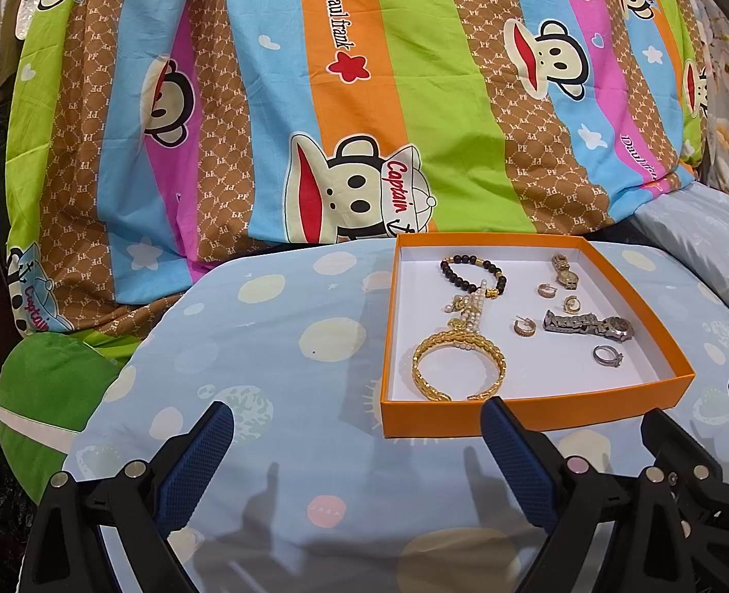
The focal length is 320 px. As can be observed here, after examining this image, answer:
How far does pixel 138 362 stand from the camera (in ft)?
0.763

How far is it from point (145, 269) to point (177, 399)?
35.9cm

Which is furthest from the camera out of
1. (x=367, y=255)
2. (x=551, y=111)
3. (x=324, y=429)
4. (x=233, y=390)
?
(x=551, y=111)

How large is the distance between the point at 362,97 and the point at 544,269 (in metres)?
0.350

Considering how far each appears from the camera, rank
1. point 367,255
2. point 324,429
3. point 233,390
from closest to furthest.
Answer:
point 324,429, point 233,390, point 367,255

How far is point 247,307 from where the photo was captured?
0.288m

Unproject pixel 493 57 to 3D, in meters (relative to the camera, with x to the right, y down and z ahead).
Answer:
(0.231, -0.425, 0.405)

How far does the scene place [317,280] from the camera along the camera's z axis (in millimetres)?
310

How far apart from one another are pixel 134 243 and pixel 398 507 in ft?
1.738

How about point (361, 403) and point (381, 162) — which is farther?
point (381, 162)

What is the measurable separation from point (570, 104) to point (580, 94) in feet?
0.160

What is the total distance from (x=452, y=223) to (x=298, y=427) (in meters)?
0.344

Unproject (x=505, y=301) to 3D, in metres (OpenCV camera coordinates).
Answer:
(0.118, 0.004, 0.248)

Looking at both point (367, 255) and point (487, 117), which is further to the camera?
point (487, 117)

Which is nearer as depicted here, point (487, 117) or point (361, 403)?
point (361, 403)

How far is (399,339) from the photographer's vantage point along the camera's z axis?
22.4 centimetres

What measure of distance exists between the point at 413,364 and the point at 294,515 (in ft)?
0.364

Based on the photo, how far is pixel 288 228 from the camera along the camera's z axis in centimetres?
43.3

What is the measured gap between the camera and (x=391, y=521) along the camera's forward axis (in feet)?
0.389

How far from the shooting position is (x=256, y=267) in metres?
0.359

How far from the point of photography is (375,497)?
13.1 cm

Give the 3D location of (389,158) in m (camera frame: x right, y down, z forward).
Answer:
(0.038, -0.200, 0.427)

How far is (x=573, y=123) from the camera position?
41.1 centimetres
